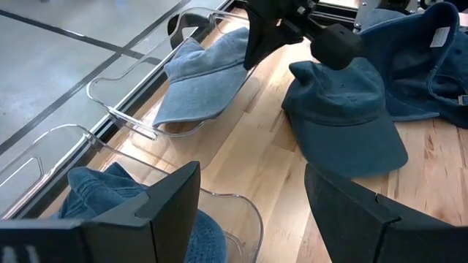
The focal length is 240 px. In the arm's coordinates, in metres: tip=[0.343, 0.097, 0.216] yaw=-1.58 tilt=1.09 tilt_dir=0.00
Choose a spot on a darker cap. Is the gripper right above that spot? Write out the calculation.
Darker cap: pixel (344, 109)
Spot straight below the gripper: below the image
Offset right in the image ≈ 0.137 m
Offset up in the image ≈ 0.184 m
Image right, in the arm's axes = (cos(yaw), sin(yaw)) = (cos(-1.58), sin(-1.58)) = (-0.009, -1.000)
Image up, in the arm's axes = (-sin(yaw), cos(yaw)) = (1.000, -0.009)
Move = offset right × image right + offset up × image up = 0.137 × (-0.009, -1.000) + 0.184 × (1.000, -0.009) = (0.183, -0.139) m
New position = tip + move = (0.343, 0.097) + (0.183, -0.139) = (0.526, -0.042) m
Length of the move = √(0.183² + (-0.139)²) = 0.230 m
Lined up (within 0.02 m)? 0.230 ≥ 0.02, so no
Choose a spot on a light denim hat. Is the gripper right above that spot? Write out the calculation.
Light denim hat: pixel (200, 80)
Spot straight below the gripper: below the image
Offset right in the image ≈ -0.062 m
Offset up in the image ≈ 0.223 m
Image right, in the arm's axes = (cos(yaw), sin(yaw)) = (cos(-1.58), sin(-1.58)) = (-0.009, -1.000)
Image up, in the arm's axes = (-sin(yaw), cos(yaw)) = (1.000, -0.009)
Move = offset right × image right + offset up × image up = -0.062 × (-0.009, -1.000) + 0.223 × (1.000, -0.009) = (0.224, 0.060) m
New position = tip + move = (0.343, 0.097) + (0.224, 0.060) = (0.567, 0.157) m
Length of the move = √(0.224² + 0.060²) = 0.232 m
Lined up (within 0.02 m)? 0.232 ≥ 0.02, so no
